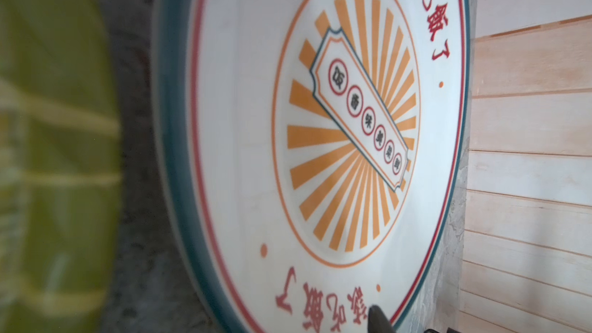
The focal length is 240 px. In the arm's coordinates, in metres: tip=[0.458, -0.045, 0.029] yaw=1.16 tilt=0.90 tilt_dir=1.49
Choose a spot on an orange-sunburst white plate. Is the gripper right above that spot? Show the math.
Orange-sunburst white plate: at (311, 66)
Spot straight below the gripper: (320, 321)
Error right in the image ≈ 0.003 m
Error up in the image ≈ 0.089 m
Image right, in the arm's axes = (cos(yaw), sin(yaw)) = (cos(1.16), sin(1.16)) = (0.399, 0.917)
Image up, in the arm's axes = (-sin(yaw), cos(yaw)) = (-0.917, 0.399)
Move = error right × image right + error up × image up = 0.003 × (0.399, 0.917) + 0.089 × (-0.917, 0.399) = (-0.080, 0.038) m
Target = tip + move = (0.458, -0.045) + (-0.080, 0.038) = (0.378, -0.007) m
Length of the move = √((-0.080)² + 0.038²) = 0.089 m
Lined up (within 0.02 m)? 0.089 ≥ 0.02, so no
